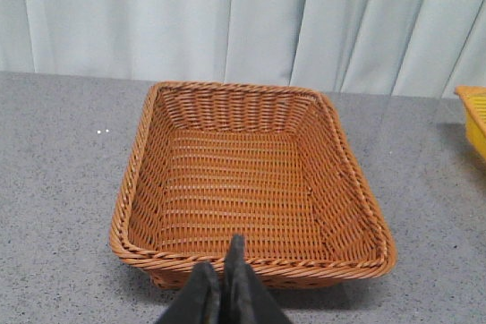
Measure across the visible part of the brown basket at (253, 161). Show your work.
Physical size: about 24.4 cm
Edge pixels: (122, 185), (367, 185)
Size in the image = 367 - 122 = 245 px
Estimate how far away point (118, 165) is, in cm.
55.5
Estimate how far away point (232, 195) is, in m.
0.505
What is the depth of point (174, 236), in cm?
44.5
